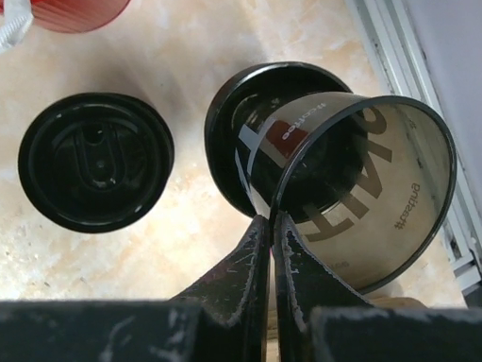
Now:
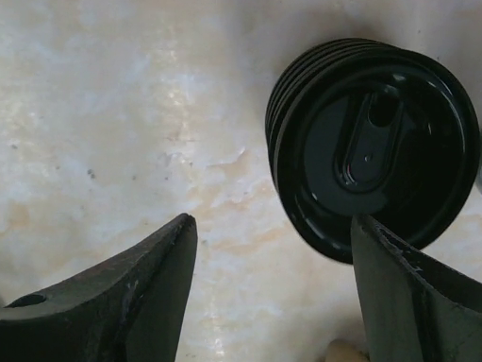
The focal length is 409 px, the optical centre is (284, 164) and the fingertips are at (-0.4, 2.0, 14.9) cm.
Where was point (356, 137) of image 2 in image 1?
[87, 156]
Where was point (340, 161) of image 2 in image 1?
[84, 174]
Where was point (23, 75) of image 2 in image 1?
out of view
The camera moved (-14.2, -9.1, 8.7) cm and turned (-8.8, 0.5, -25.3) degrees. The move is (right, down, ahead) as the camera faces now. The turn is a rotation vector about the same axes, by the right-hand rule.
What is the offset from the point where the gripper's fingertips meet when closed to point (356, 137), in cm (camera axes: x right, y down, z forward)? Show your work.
Same point in image 1: (87, 156)
Lens distortion: small
Corrected for the turn = (87, 156) rotated by (8.8, -0.5, 25.3) degrees = (114, 6)
Shift in x = 114 - 356 = -242 px
Pixels from centre = 114 - 284 = -170 px
Depth = (focal length * move right - pixels from centre * move ahead) / shift = (409 * (-14.2) - (-170) * 8.7) / (-242) = (-5807.8 - (-1479)) / (-242) = -4328.8 / (-242) = 17.9 cm
Right of the camera = (x - centre x) * depth / focal length = (356 - 284) * 17.9 / 409 = 3.2 cm
Down from the camera = (y - centre y) * depth / focal length = (137 - 164) * 17.9 / 409 = -1.2 cm
From the fingertips = (right, down, depth) - fingertips = (3.2, -1.2, 17.9) - (-0.4, 2.0, 14.9) = (3.6, -3.2, 3.0) cm
Would the fingertips close on that exact spot? no
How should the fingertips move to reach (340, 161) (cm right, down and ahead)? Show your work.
Same point in image 1: (84, 174)
Lens distortion: small
Corrected for the turn = (84, 174) rotated by (8.8, -0.5, 25.3) degrees = (104, 23)
Shift in x = 104 - 340 = -236 px
Pixels from centre = 104 - 284 = -180 px
Depth = (focal length * move right - pixels from centre * move ahead) / shift = (409 * (-14.2) - (-180) * 8.7) / (-236) = (-5807.8 - (-1566)) / (-236) = -4241.8 / (-236) = 18.0 cm
Right of the camera = (x - centre x) * depth / focal length = (340 - 284) * 18.0 / 409 = 2.5 cm
Down from the camera = (y - centre y) * depth / focal length = (161 - 164) * 18.0 / 409 = -0.1 cm
From the fingertips = (right, down, depth) - fingertips = (2.5, -0.1, 18.0) - (-0.4, 2.0, 14.9) = (2.9, -2.1, 3.1) cm
Would the fingertips close on that exact spot? no
